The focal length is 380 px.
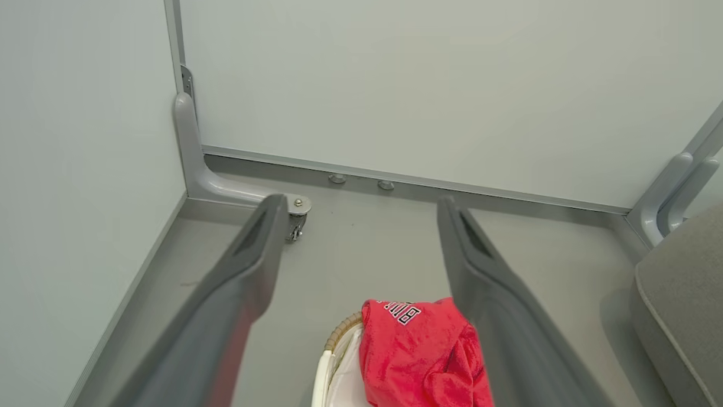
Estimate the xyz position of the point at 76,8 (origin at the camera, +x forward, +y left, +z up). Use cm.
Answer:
(29.3, 24.1, 16.6)

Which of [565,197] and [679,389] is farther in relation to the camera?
[565,197]

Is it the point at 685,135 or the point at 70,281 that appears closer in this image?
the point at 70,281

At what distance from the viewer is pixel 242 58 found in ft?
2.000

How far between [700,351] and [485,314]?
626mm

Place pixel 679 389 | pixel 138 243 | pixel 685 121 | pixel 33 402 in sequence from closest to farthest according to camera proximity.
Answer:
pixel 33 402 < pixel 138 243 < pixel 679 389 < pixel 685 121

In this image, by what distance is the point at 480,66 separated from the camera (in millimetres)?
624

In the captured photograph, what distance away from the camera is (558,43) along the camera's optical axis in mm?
599

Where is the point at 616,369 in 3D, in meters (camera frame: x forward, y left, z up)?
(0.626, -0.425, -0.276)

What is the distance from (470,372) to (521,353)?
40.2 centimetres

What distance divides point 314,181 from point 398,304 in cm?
45.3

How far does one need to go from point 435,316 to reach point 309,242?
33.0 centimetres

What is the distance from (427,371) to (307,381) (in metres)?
0.185

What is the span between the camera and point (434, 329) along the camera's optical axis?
433 mm

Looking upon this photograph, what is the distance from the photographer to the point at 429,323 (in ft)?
1.430

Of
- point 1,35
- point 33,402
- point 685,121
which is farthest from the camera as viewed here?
point 685,121

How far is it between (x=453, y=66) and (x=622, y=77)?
11.83 inches

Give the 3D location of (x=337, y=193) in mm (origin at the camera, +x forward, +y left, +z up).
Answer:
(821, 50, 23)

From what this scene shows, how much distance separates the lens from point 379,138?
720 mm

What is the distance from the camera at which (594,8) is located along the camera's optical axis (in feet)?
1.847

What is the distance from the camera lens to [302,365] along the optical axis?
53.9 centimetres

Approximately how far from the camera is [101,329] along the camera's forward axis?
42.5 cm
